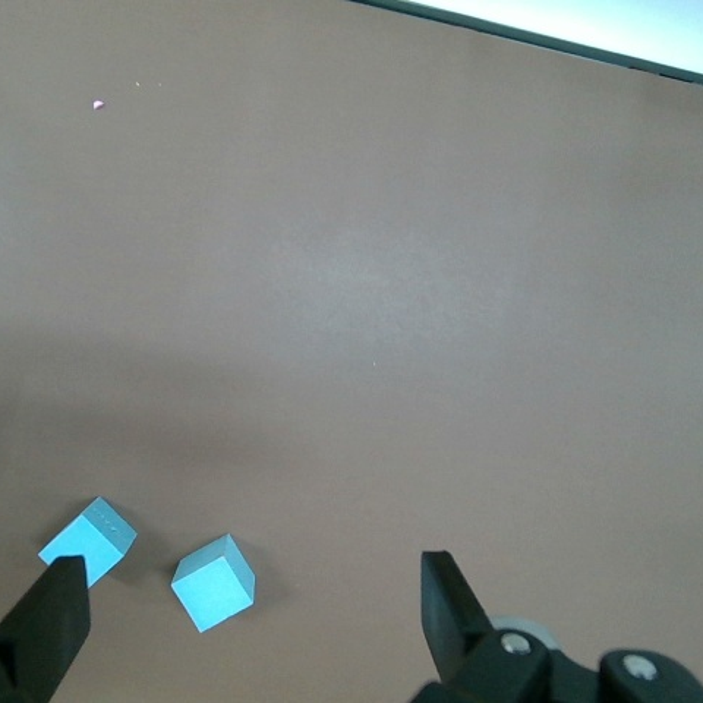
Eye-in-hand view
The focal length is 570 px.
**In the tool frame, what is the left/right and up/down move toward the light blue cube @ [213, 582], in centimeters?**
6.5 cm left, 21.1 cm down

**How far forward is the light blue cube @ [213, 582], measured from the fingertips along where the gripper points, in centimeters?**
37.5 cm

